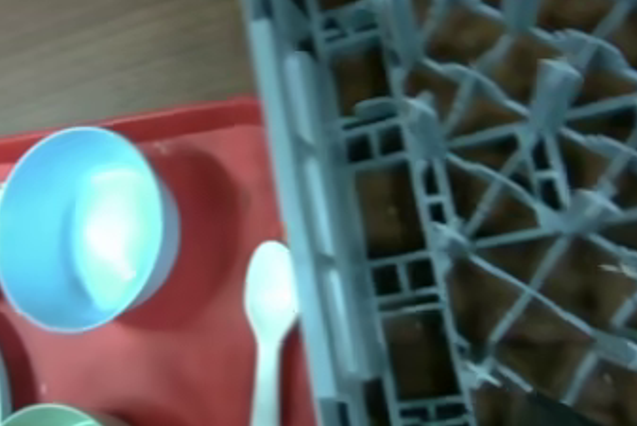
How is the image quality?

The image is soft and somewhat blurry, with a bright glare inside the bowl.

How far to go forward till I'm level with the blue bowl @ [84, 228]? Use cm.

28.6

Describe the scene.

A red tray on a brown wood-look surface holds a blue bowl and a white spoon, with a green rim and another rounded edge partly in view. To the right is a grey-blue plastic rack with an open lattice of crossing bars.

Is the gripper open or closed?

Can't tell, no gripper visible

